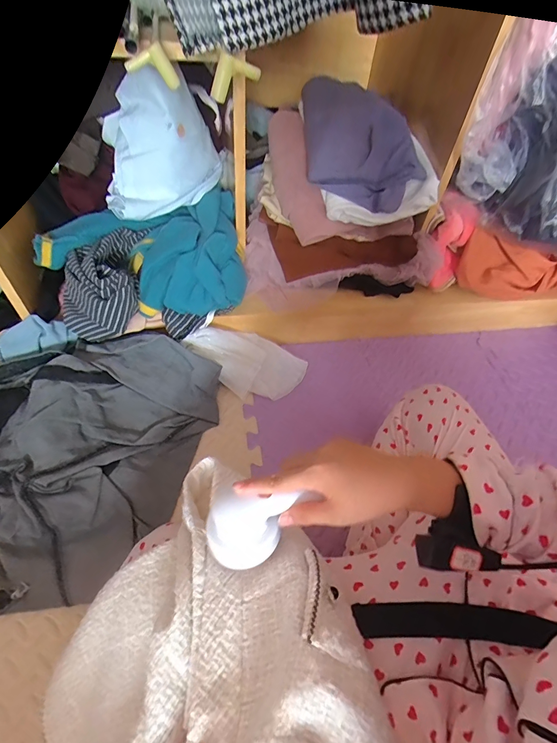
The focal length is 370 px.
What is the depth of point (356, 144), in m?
0.645
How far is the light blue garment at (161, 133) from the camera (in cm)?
68.4
